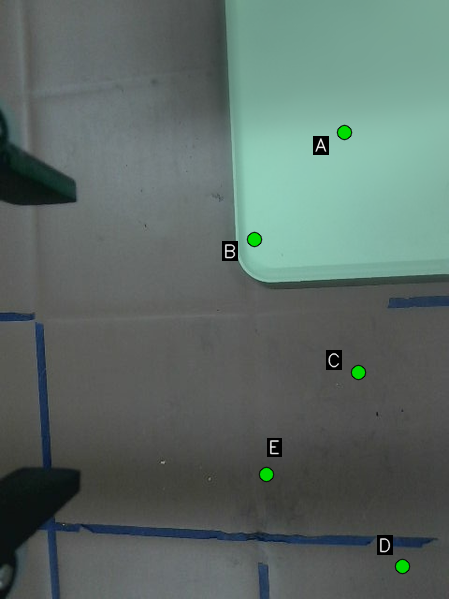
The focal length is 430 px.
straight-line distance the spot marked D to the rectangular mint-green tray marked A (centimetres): 42.8
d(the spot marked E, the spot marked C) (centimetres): 14.0
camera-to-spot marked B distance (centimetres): 43.8
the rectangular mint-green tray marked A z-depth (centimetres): 41.9
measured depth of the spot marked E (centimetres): 44.6
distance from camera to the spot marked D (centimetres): 42.4
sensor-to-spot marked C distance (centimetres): 42.6
